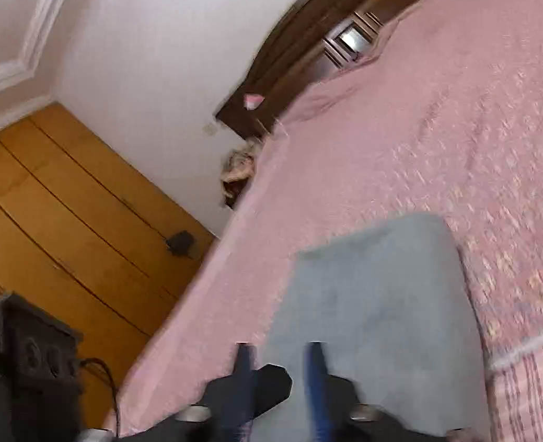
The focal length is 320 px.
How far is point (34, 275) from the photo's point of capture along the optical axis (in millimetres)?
1710

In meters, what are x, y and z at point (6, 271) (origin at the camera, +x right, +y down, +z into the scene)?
(-1.752, 0.247, 1.571)

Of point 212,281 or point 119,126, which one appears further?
point 119,126

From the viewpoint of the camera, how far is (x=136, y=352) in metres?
1.904

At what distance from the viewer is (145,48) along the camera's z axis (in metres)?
2.376

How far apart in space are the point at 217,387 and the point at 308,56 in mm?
2355

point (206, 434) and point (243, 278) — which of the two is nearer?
point (206, 434)

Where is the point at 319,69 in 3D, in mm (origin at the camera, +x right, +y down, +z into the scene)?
(325, -1083, 2090)

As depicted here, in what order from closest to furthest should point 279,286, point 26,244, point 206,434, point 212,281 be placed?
point 206,434 < point 279,286 < point 212,281 < point 26,244

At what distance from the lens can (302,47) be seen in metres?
2.069

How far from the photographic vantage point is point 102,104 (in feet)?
8.796

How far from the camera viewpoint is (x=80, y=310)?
1807mm

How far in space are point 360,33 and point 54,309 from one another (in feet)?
8.976

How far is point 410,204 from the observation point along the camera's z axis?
0.327 meters

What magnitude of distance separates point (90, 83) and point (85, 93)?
124 millimetres

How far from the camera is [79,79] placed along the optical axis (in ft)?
8.499

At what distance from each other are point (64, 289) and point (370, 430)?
2.292m
